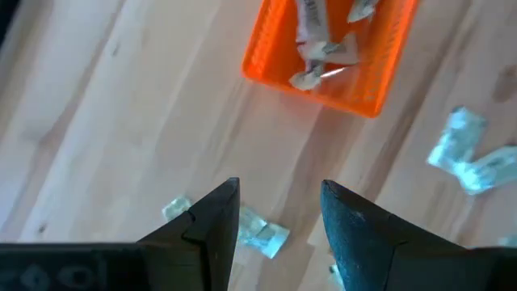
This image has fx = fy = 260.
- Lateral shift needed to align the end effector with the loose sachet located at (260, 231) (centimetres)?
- Left by 1.0 centimetres.
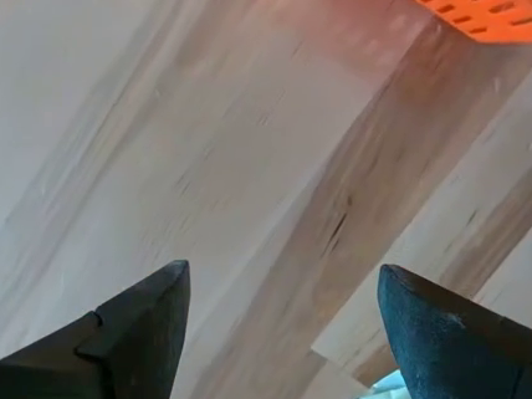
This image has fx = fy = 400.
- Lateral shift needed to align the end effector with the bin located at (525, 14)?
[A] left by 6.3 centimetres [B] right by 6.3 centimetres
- [B] right by 6.3 centimetres
